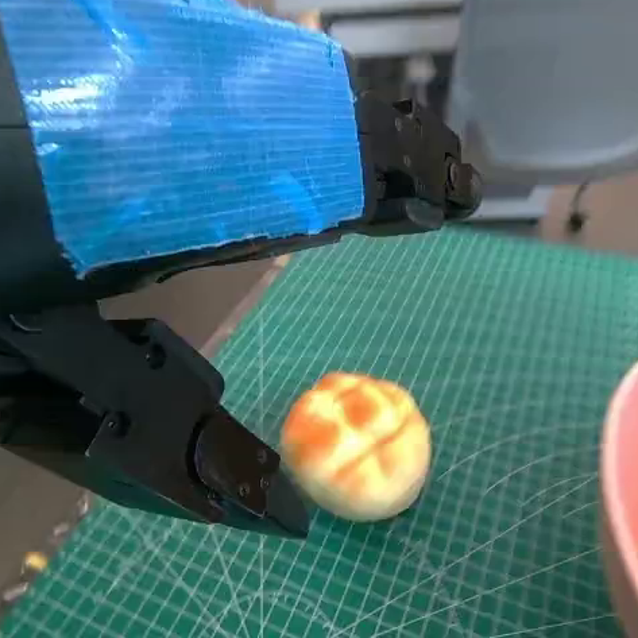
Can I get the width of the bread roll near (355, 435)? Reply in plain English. To fit around the bread roll near (355, 435), the fingers should spread 7.5 cm.
